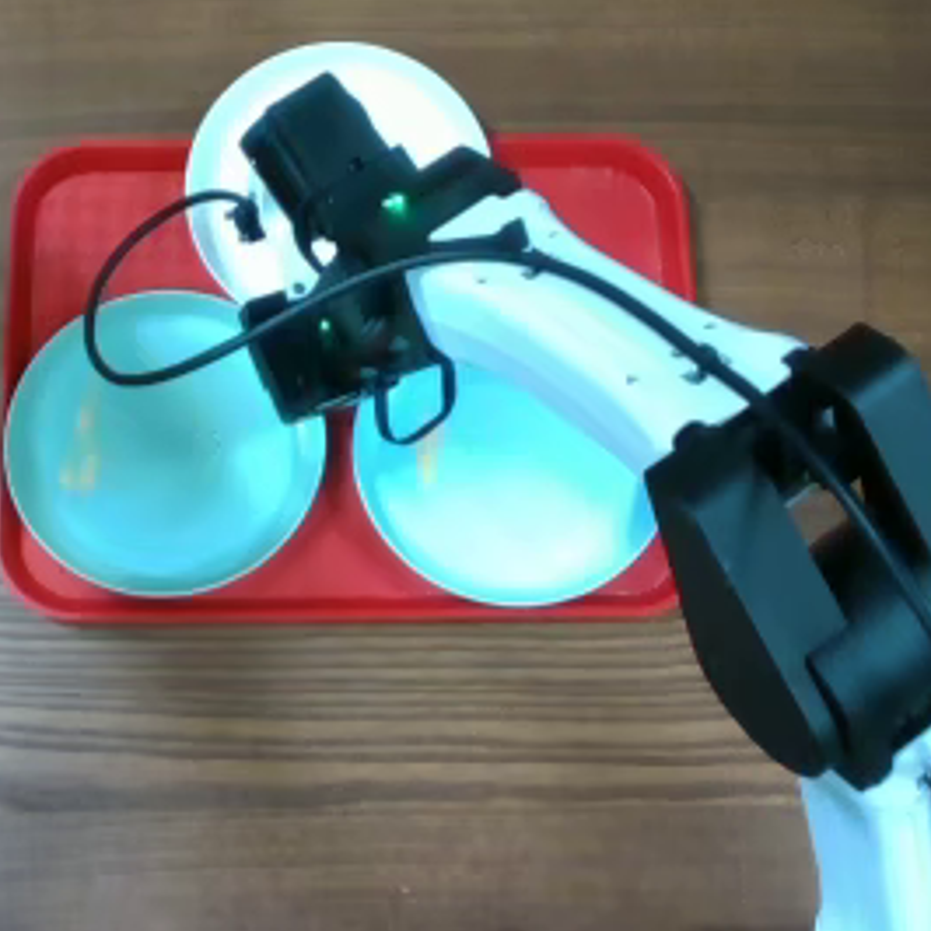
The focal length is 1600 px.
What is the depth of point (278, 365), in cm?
82.9
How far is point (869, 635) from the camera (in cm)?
51.3
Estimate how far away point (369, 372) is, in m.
0.822
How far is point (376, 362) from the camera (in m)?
0.803
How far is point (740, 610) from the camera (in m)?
0.501
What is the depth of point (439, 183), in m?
0.675
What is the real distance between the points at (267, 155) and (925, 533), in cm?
36.6
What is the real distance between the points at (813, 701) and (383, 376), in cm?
37.6
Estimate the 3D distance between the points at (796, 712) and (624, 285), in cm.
16.7
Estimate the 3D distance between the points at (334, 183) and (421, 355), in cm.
15.2
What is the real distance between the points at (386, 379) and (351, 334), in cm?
5.6
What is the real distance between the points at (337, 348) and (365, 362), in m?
0.016
